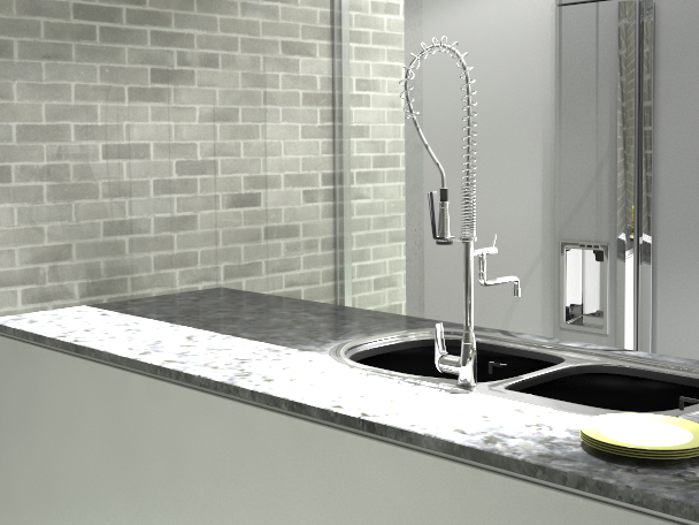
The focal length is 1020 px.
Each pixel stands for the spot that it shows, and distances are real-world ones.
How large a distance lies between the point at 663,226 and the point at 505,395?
1.63m

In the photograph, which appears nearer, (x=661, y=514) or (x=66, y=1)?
(x=661, y=514)

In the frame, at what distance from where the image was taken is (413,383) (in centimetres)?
221

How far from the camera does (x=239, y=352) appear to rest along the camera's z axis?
2542 mm

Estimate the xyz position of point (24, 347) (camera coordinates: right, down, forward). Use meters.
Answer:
(-0.92, 0.24, 2.88)

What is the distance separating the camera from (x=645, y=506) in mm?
1541

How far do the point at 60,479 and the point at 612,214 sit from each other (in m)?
2.05

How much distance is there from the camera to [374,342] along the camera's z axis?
2.69m

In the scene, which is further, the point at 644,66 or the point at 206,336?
the point at 644,66

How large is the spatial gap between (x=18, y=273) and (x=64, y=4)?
1.18 meters

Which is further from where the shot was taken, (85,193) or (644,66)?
(85,193)

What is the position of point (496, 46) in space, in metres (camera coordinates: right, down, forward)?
(0.57, -0.84, 3.95)

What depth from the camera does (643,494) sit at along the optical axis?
1541mm

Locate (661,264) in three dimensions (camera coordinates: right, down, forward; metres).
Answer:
(1.07, 0.00, 3.51)

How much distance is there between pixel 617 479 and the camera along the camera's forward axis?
5.22 feet

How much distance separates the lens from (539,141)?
3851 millimetres

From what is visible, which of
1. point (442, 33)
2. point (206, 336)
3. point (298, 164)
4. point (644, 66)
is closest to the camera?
point (206, 336)

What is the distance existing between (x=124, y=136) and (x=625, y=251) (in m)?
2.31

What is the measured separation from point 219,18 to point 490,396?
10.9ft

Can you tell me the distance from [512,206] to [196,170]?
5.52 feet

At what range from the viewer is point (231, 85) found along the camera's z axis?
5.03 meters

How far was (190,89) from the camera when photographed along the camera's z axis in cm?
485

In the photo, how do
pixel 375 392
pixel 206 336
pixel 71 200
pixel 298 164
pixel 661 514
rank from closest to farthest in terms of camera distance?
pixel 661 514, pixel 375 392, pixel 206 336, pixel 71 200, pixel 298 164
